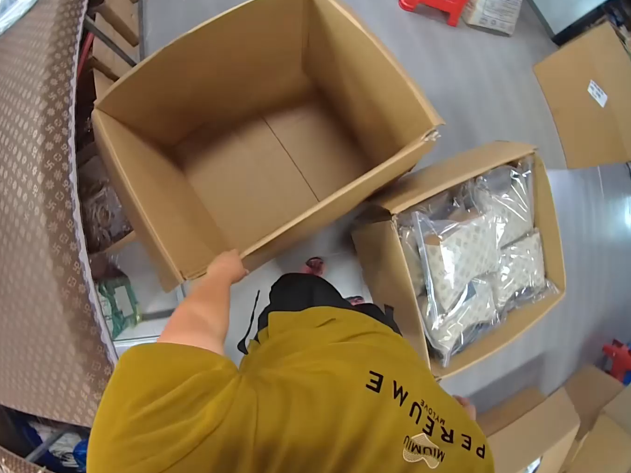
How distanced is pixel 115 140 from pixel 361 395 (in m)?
0.97

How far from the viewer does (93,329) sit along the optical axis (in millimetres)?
451

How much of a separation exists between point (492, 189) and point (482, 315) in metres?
0.43

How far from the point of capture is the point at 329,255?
49.45 inches

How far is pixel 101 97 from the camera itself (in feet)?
1.93

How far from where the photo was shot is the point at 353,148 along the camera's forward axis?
123.0 cm

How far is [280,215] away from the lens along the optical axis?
1235 mm

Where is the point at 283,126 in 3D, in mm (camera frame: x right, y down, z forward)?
(-132, -504, 1235)

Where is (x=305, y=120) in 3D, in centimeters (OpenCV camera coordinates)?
(-2.8, -52.6, 122.8)

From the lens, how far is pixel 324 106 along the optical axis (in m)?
1.18

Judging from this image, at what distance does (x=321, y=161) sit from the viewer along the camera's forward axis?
1246 millimetres

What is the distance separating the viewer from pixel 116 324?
982 mm

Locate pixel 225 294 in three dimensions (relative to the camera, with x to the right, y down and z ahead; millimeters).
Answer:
(-145, 94, 445)

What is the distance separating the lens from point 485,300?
841 millimetres

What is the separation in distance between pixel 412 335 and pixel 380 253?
262 mm
